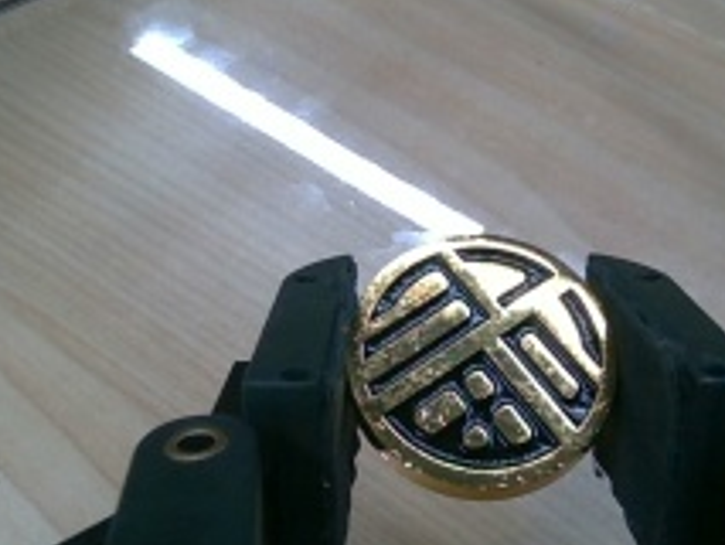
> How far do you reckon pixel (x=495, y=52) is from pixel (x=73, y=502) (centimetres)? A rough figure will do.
15
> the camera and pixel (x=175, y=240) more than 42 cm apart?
nope
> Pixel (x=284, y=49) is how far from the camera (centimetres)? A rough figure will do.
20
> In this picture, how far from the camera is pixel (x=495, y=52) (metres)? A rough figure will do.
0.20
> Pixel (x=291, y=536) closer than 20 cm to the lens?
yep
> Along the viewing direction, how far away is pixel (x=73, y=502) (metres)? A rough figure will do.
0.15
